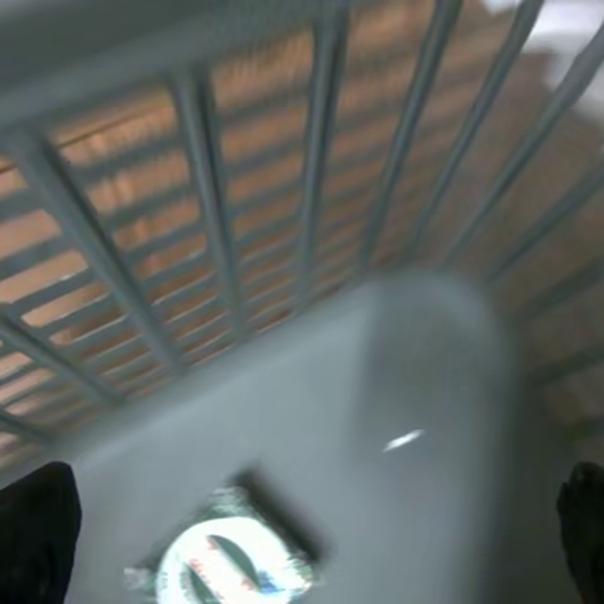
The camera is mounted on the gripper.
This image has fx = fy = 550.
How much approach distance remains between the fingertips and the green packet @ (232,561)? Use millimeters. 119 mm forward.
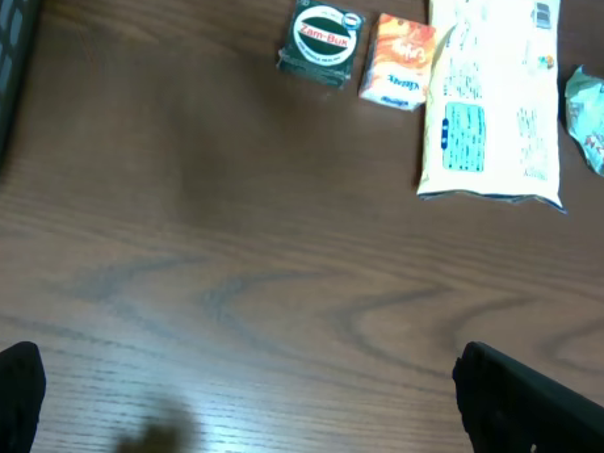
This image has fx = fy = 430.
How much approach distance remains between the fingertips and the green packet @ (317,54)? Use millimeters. 314 mm forward.
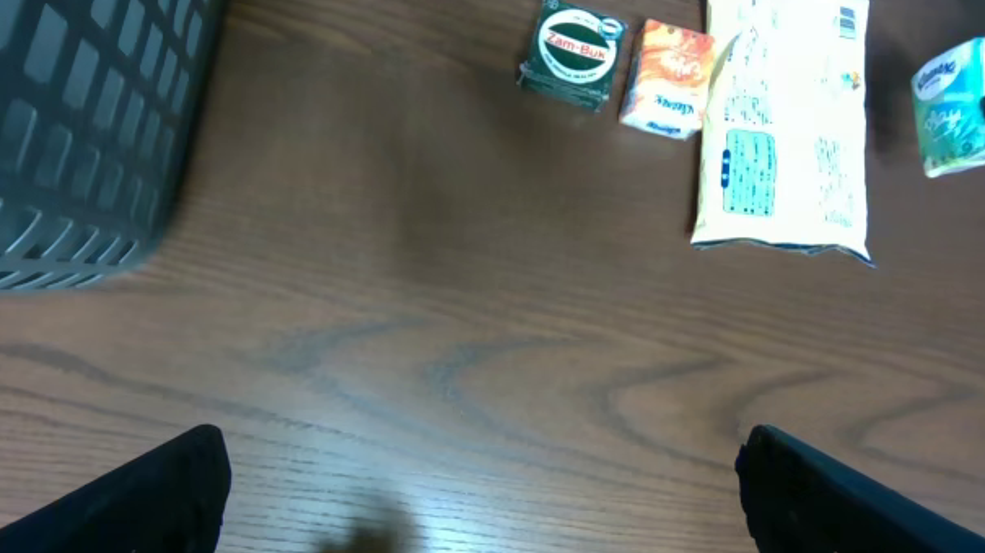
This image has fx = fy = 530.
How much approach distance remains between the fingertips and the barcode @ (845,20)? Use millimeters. 348 mm forward.
